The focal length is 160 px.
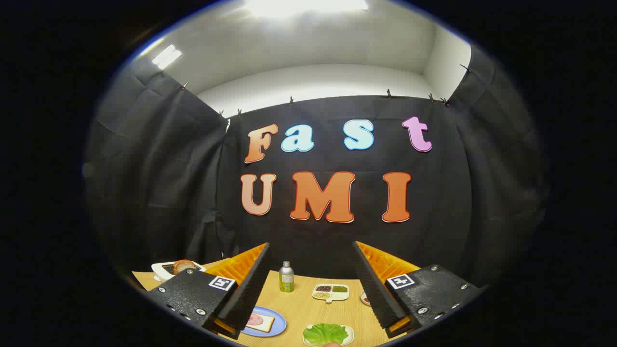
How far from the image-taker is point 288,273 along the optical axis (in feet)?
1.777

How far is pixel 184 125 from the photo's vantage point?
93.6cm

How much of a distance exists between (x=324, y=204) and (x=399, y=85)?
1.899 m

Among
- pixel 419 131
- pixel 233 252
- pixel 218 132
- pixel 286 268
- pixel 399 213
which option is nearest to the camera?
pixel 286 268

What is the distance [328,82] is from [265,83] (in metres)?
0.995

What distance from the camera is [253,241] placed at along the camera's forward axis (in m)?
1.001

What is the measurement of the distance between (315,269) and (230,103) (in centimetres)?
260.1

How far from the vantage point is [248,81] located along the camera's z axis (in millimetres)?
2074

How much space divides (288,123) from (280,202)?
71.7 cm

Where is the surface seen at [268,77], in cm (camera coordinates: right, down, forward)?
(-70.1, -187.8, 195.0)

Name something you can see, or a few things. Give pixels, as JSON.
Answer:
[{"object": "leafy greens", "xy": [326, 333]}, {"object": "small white tray", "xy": [349, 337]}]

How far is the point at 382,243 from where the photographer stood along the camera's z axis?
0.733 metres

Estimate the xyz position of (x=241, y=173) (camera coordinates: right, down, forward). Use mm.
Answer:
(-557, -54, 1158)

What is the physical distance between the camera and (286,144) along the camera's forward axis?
109.8cm

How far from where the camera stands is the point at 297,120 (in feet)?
3.808

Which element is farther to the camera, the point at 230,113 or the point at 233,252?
the point at 230,113

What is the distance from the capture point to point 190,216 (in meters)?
0.909

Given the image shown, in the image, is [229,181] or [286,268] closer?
[286,268]
